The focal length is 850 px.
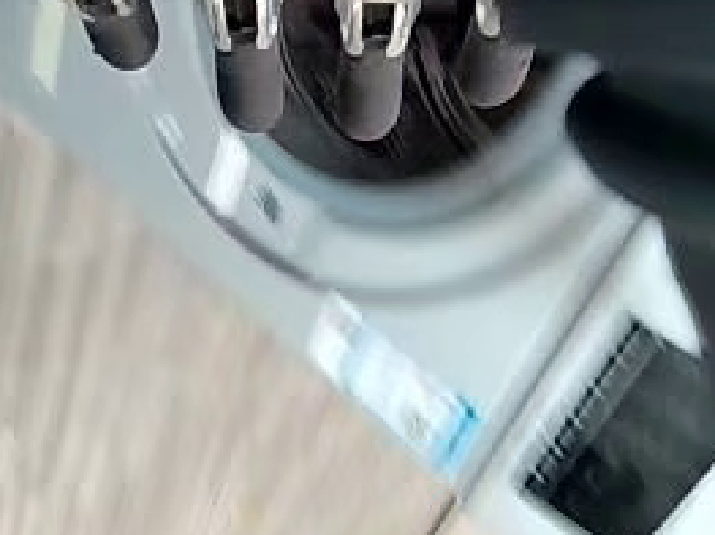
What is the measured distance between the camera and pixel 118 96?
0.723m

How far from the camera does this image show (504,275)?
1.766 feet

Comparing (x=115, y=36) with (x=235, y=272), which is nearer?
(x=115, y=36)

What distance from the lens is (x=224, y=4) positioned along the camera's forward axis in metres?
0.171

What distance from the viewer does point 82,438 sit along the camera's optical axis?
146.2 centimetres

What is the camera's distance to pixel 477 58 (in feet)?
0.666

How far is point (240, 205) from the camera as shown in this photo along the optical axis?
2.201 feet

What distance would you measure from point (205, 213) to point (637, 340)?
0.364 meters

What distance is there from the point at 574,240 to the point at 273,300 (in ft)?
0.895

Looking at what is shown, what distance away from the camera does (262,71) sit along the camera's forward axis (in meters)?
0.194

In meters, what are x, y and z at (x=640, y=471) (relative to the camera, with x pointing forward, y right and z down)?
(0.527, 0.171, 0.123)

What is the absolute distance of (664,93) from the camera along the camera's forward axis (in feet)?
0.246

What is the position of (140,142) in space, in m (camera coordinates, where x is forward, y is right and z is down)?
(0.726, -0.189, -0.109)

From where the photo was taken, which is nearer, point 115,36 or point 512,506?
point 115,36

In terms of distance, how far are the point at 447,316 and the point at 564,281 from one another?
0.307 ft

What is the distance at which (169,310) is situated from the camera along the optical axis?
4.622 ft

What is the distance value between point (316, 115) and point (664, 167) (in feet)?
1.662

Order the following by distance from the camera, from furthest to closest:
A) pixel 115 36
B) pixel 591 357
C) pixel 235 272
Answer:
pixel 235 272
pixel 591 357
pixel 115 36

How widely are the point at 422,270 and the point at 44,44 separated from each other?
17.06 inches

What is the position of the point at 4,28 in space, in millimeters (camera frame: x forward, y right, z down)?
(798, -339, -230)

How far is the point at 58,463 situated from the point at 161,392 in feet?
0.693

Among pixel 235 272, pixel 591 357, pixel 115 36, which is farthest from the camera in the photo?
pixel 235 272
